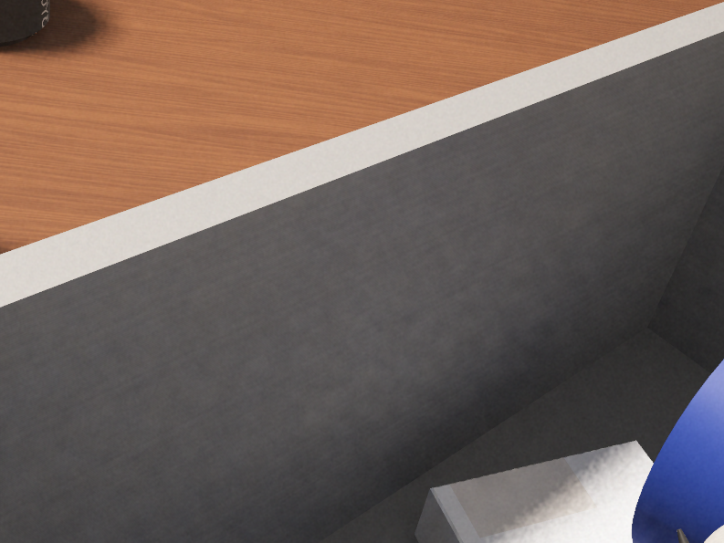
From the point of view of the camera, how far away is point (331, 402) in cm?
31.9

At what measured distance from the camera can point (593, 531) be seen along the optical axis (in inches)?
14.35

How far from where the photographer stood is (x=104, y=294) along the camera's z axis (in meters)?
0.220

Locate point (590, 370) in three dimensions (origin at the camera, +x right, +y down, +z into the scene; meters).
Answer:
(0.101, 0.044, 0.470)

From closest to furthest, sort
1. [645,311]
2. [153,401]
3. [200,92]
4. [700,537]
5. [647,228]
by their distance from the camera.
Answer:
[153,401] → [700,537] → [647,228] → [645,311] → [200,92]

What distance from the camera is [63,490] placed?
0.819ft

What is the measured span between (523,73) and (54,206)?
26.7 centimetres

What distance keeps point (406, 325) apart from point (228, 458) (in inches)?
2.69

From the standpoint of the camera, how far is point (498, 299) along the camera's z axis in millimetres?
361

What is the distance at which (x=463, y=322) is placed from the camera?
352 millimetres

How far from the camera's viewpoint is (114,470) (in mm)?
260

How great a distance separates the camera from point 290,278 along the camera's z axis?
0.265 metres

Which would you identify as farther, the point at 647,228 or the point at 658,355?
the point at 658,355

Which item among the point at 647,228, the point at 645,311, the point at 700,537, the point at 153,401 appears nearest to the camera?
the point at 153,401

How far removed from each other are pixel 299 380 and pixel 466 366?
0.095 m

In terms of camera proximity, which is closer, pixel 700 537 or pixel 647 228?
pixel 700 537

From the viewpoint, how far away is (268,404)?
29.4cm

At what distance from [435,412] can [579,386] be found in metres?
0.105

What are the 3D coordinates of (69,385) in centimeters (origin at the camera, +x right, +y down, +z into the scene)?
(-6.3, 2.5, 22.9)

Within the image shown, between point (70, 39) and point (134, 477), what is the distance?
0.411 m

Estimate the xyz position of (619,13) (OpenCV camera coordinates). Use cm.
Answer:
(19.0, -19.1, 78.6)

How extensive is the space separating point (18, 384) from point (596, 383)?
0.993 feet
